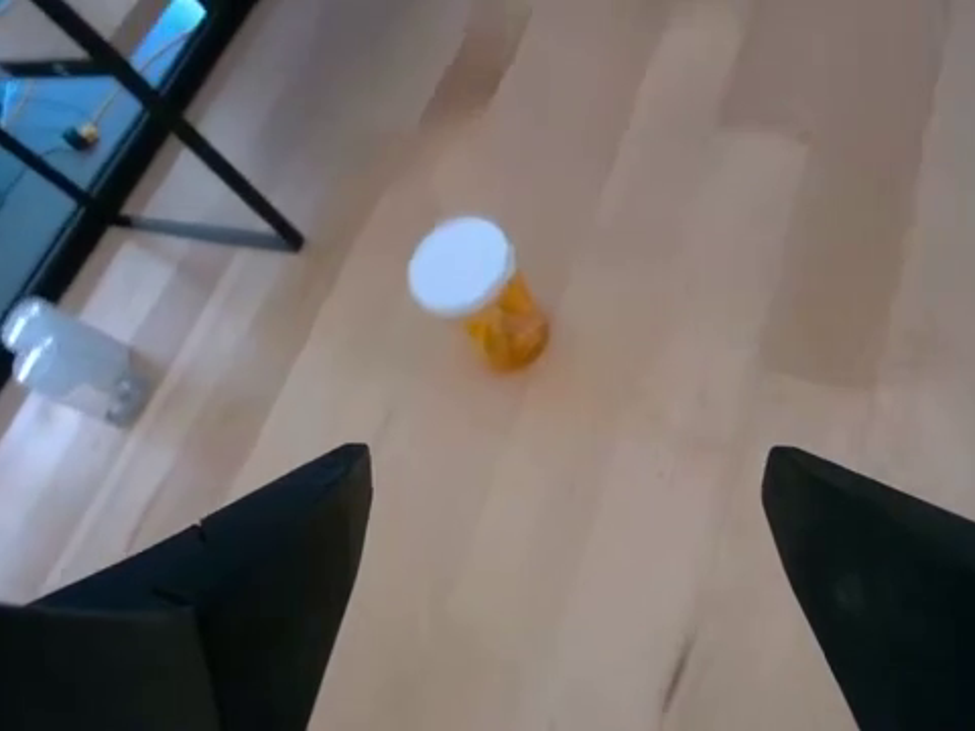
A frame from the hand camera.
the white cap @ 462,264 width (real) ... 0.046 m
the white cap @ 462,264 depth estimate ... 0.273 m
